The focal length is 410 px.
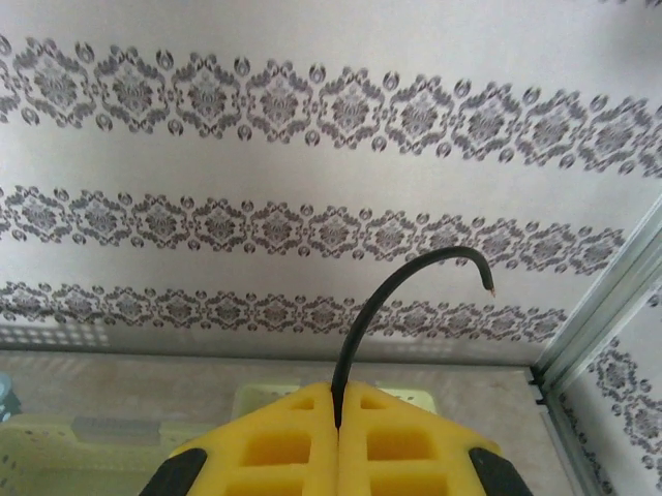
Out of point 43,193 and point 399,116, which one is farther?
point 43,193

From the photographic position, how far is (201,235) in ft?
1.40

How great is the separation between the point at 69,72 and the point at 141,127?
0.205 ft

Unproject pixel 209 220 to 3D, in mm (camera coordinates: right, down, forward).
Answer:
(-124, -32, 415)

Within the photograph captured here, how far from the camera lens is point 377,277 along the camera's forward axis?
0.47 metres

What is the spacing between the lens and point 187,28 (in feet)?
0.98

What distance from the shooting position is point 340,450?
6.4 centimetres

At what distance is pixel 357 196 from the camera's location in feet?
1.32

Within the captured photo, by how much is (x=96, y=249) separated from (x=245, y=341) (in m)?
0.21

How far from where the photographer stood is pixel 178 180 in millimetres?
383

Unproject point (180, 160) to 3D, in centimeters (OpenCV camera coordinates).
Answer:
(-13.7, -8.4, 37.0)

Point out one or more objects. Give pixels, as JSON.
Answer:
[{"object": "black cable", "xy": [390, 285]}]

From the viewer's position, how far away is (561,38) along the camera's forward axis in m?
0.31

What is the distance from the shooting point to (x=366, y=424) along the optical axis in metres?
0.07

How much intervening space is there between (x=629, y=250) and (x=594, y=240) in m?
0.04

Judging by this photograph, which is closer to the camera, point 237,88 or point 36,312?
point 237,88

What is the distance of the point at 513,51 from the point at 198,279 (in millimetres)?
383

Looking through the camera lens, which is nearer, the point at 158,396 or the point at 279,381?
the point at 279,381
